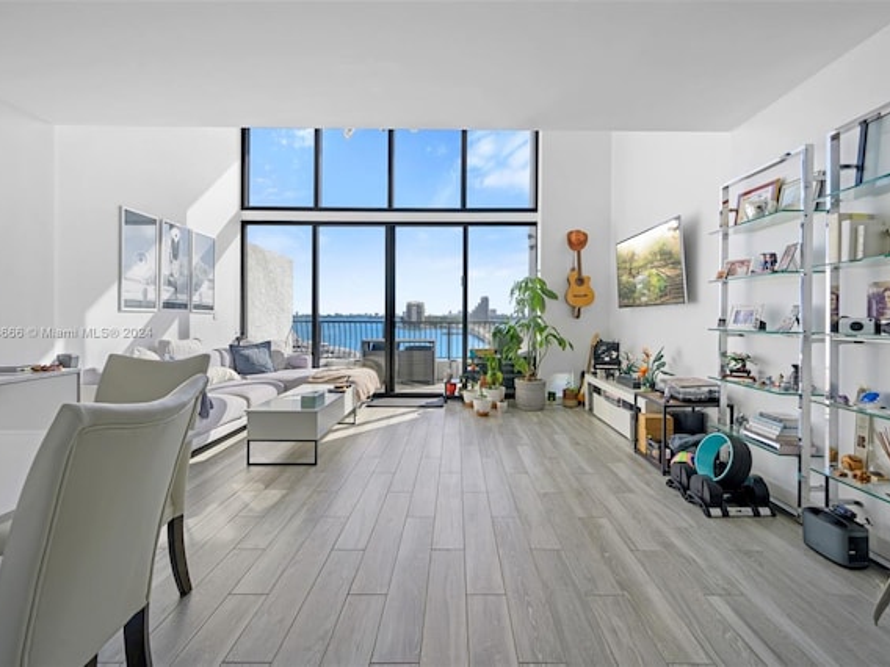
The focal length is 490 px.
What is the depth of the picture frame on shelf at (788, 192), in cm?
292.7
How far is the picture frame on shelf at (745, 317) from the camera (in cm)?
323.7
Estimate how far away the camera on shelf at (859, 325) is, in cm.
226.4
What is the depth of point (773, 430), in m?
2.859
